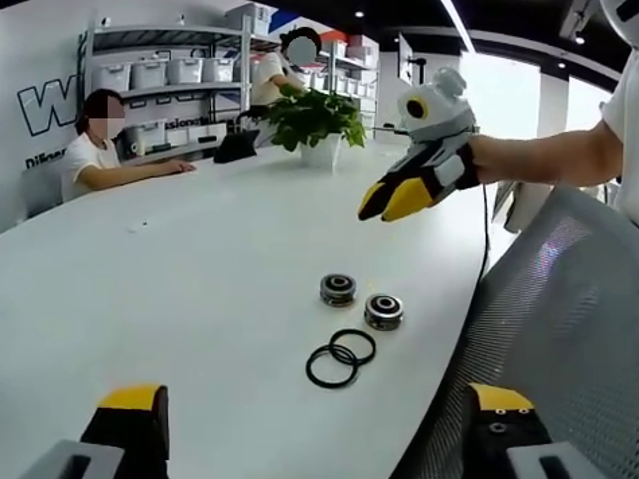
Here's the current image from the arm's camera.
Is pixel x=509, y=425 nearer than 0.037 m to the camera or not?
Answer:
Nope.
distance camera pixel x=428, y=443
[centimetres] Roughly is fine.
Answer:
17 cm.
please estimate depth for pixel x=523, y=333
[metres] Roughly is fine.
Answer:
0.21 m.
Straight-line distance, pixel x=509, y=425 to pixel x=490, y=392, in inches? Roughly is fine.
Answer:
1 in.
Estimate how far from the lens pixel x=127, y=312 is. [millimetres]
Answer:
281 mm.
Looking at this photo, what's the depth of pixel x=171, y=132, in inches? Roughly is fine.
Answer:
86 in.
